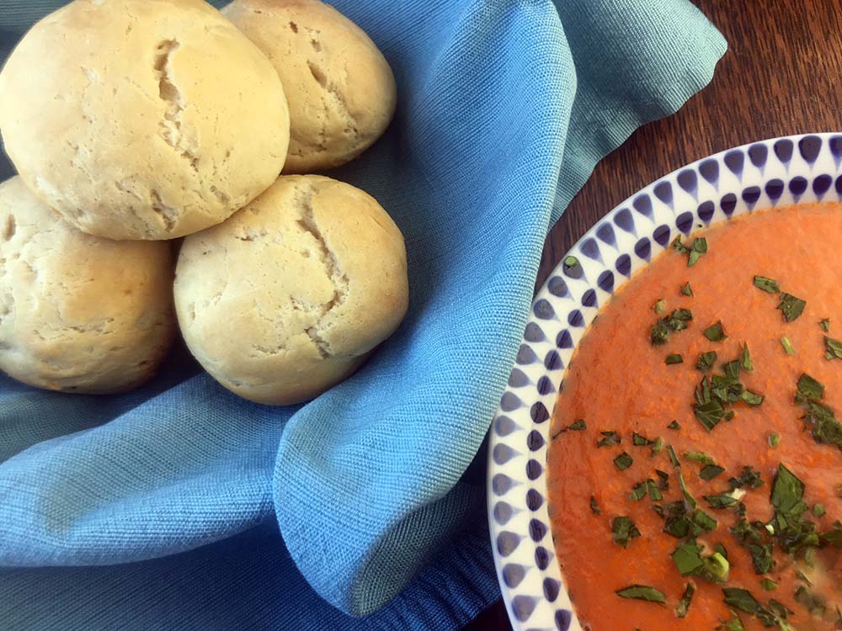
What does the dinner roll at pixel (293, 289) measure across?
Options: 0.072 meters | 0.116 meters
0.072 meters

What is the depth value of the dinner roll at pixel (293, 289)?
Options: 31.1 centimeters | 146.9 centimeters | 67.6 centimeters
31.1 centimeters

